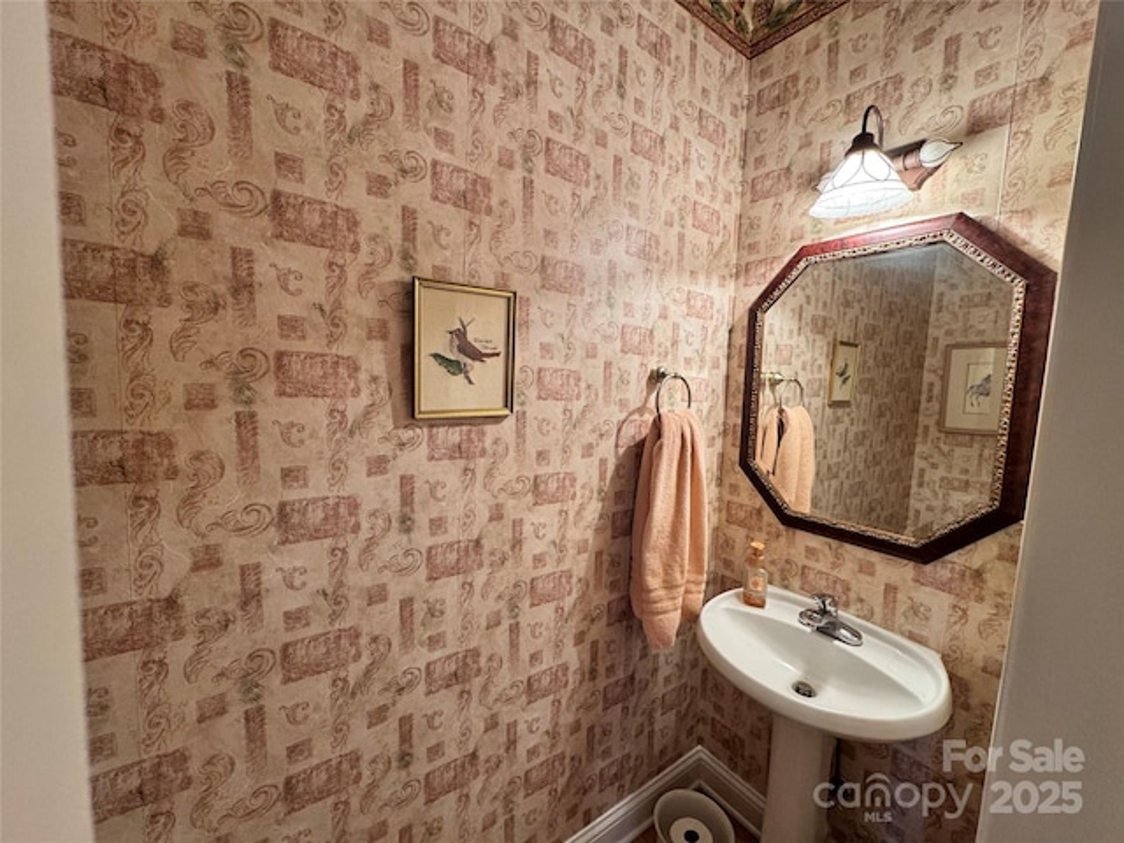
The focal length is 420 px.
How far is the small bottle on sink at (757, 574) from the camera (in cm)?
141.0
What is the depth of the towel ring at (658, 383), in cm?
137.3
